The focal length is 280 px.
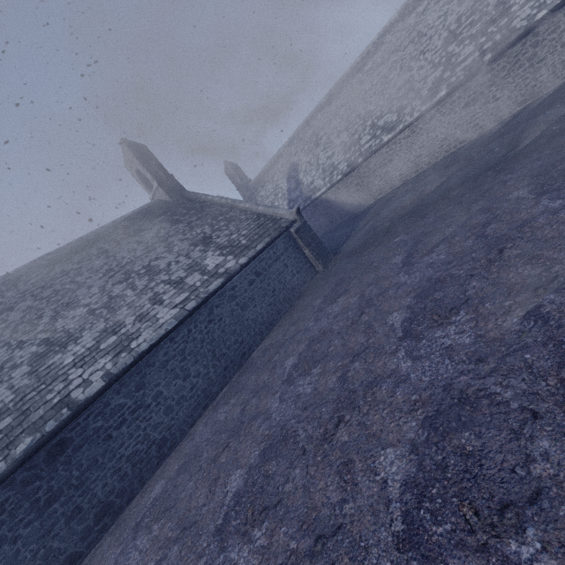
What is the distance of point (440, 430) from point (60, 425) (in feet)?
28.5

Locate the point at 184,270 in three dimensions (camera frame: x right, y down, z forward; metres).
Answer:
(-4.12, -0.50, 11.84)

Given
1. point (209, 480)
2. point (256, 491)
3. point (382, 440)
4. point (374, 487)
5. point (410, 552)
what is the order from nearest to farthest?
point (410, 552)
point (374, 487)
point (382, 440)
point (256, 491)
point (209, 480)

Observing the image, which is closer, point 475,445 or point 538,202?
point 475,445

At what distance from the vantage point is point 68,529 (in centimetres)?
690

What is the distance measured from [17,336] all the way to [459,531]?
12761 millimetres

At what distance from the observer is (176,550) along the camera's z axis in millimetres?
5023

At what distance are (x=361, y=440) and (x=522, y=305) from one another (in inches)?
126

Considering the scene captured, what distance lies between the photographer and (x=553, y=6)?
1173cm

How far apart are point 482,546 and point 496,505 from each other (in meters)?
0.38

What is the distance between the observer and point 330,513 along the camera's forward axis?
3662mm

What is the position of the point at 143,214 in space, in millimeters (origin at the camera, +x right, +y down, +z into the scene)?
(-7921, -3847, 16094)

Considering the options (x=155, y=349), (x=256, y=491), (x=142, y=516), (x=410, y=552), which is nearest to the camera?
(x=410, y=552)

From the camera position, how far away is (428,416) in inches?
151

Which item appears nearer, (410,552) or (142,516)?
(410,552)

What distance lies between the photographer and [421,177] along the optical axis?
55.0ft

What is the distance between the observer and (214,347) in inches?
406

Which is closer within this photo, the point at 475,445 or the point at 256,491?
the point at 475,445

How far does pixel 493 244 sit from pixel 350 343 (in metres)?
3.81

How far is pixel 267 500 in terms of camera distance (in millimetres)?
4543

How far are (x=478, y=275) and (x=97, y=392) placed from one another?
32.2 feet

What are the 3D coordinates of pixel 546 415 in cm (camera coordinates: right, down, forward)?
(276, 139, 296)

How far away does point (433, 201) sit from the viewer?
1134 centimetres
